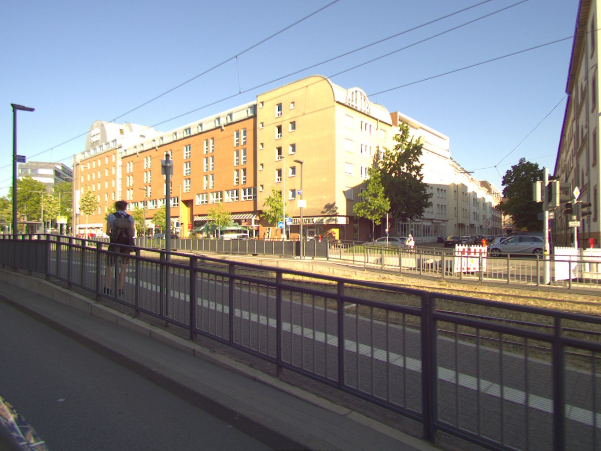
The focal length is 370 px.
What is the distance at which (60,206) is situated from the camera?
45144 mm

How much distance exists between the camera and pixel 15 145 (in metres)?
10.9

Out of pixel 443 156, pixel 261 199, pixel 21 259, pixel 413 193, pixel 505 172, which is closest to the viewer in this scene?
pixel 21 259

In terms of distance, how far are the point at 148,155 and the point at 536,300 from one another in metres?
74.0

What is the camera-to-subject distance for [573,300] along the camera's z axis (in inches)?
332

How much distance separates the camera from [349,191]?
43674 mm

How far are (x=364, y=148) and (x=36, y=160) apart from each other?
38614 millimetres

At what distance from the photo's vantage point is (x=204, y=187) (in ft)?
196

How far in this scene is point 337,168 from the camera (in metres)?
41.6

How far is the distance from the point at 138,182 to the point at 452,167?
60.7m

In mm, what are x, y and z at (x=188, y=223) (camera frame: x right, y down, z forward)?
(-19037, -371, 64116)

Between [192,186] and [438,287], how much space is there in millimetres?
56031

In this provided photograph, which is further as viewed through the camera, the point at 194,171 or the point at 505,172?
the point at 194,171

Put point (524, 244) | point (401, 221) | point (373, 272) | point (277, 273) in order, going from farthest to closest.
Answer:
point (401, 221) → point (524, 244) → point (277, 273) → point (373, 272)

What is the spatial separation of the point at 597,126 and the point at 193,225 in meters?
56.1

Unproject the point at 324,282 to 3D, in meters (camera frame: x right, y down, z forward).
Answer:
(0.76, 1.74, 11.86)

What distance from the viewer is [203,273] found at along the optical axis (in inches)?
566

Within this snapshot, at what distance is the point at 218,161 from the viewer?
5695 cm

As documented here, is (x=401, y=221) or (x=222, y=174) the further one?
(x=222, y=174)

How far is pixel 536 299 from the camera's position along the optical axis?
28.3ft

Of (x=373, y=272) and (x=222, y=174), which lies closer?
(x=373, y=272)

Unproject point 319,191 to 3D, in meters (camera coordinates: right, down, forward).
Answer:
(2.22, -3.84, 42.78)

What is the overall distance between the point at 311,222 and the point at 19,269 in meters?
34.7
